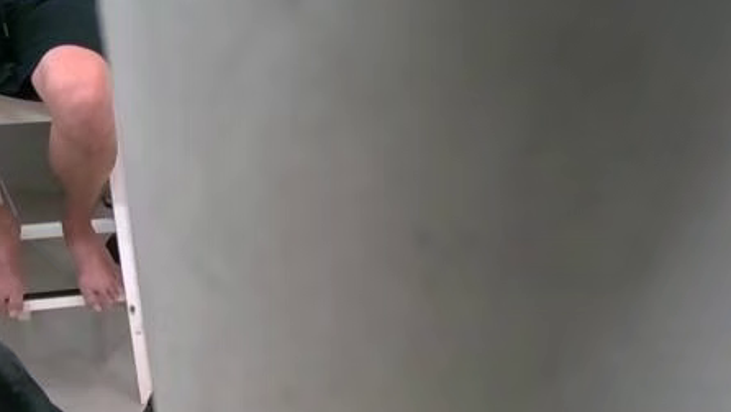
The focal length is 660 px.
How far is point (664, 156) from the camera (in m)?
0.045
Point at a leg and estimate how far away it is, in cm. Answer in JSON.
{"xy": [71, 77], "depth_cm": 101.1}
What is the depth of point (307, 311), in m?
0.052
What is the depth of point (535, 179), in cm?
4.5
